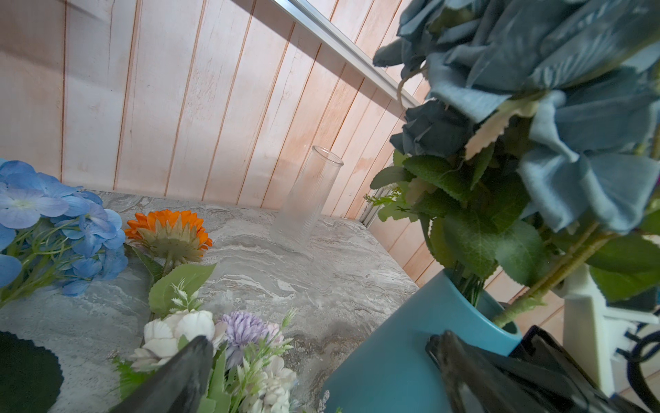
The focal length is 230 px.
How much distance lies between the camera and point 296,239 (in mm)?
493

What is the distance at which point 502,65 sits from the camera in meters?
0.096

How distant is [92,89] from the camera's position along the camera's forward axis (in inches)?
13.38

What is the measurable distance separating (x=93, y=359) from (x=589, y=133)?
15.20 inches

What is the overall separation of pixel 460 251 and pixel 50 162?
1.842 feet

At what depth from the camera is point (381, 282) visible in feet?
1.871

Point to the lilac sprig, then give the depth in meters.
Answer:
[246,327], 0.219 meters

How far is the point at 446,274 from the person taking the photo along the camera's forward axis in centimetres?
20.3

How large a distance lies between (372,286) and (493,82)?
1.596 feet

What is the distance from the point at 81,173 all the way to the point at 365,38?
0.592m

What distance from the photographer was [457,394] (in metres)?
0.082

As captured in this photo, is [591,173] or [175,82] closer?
[591,173]

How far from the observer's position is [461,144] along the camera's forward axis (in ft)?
0.478

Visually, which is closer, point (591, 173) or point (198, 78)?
point (591, 173)

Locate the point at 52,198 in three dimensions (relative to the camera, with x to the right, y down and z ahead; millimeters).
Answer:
(-217, -11, 185)

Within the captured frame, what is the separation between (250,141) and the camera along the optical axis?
1.659 ft

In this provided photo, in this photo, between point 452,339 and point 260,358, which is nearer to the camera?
point 452,339

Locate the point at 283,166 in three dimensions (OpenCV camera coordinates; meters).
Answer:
(-0.102, -0.109, 0.582)
